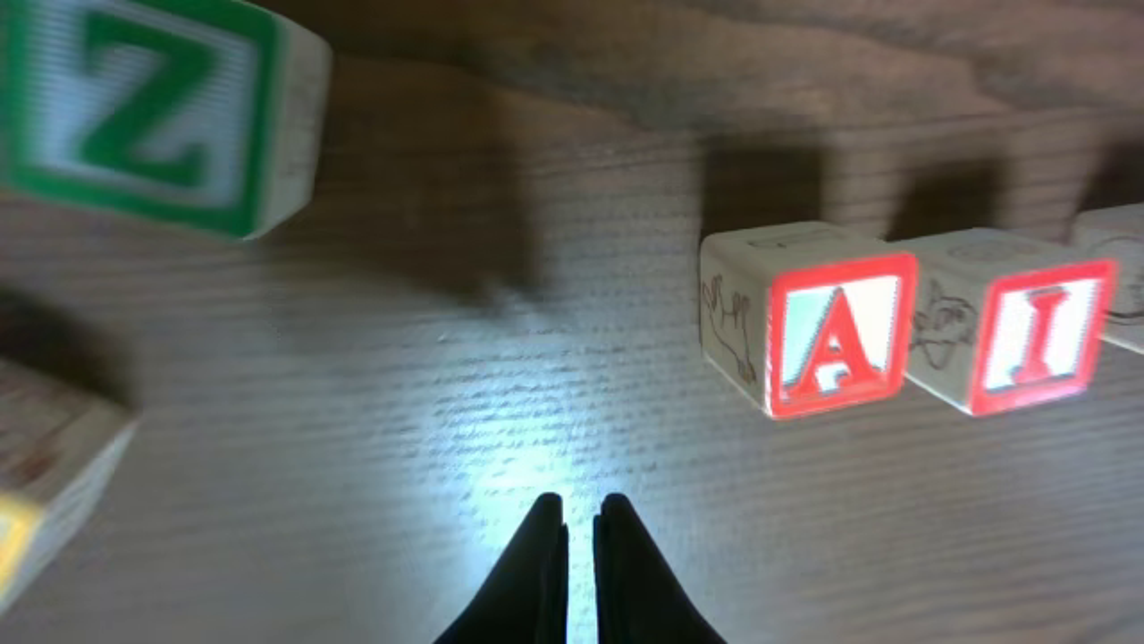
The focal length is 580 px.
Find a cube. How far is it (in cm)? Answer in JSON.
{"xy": [808, 285], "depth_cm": 10.1}
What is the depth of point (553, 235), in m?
0.118
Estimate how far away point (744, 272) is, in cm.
10.8
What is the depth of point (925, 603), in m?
0.186
